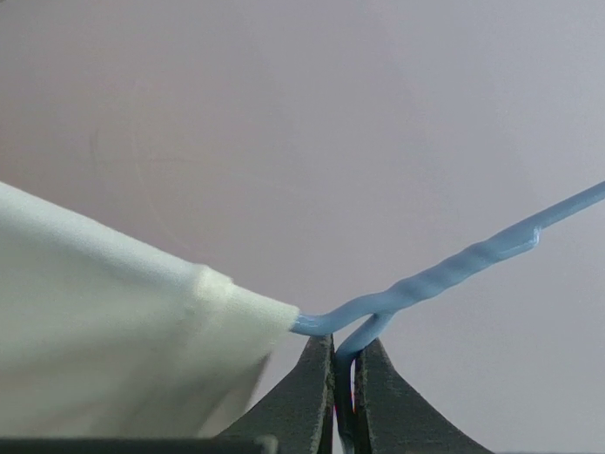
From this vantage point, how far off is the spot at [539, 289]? 615 millimeters.
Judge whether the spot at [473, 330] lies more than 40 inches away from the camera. No.
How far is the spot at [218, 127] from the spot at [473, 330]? 369 millimeters.
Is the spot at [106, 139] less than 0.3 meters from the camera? No.
